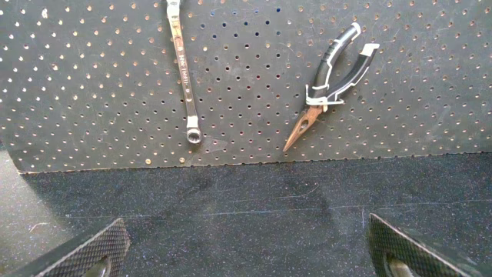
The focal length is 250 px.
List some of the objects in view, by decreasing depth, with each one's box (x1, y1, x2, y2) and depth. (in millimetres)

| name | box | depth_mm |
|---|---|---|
| metal wrench | [167, 0, 201, 144] | 346 |
| black perforated board | [0, 0, 492, 172] | 327 |
| needle-nose pliers | [283, 22, 380, 152] | 298 |

